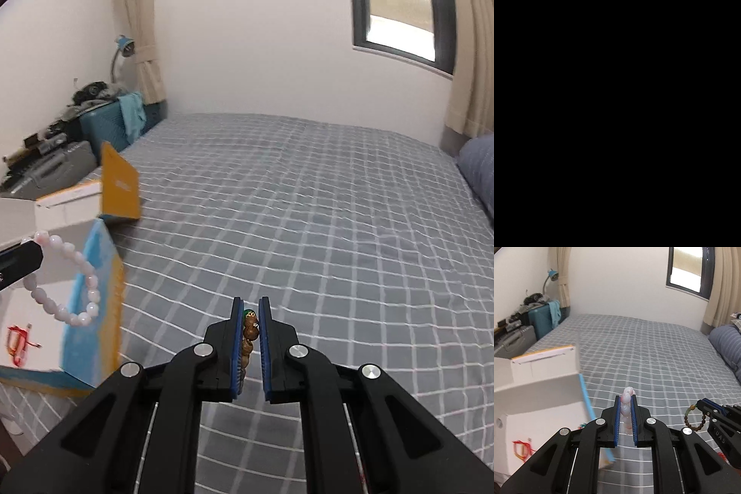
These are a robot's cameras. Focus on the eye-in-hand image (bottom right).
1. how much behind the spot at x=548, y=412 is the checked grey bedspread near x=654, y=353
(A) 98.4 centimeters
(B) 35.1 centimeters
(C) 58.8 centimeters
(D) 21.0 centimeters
(B) 35.1 centimeters
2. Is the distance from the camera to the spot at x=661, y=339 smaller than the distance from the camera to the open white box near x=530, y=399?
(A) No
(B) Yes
(A) No
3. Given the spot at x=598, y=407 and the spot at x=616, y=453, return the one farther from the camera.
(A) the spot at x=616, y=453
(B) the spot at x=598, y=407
(B) the spot at x=598, y=407
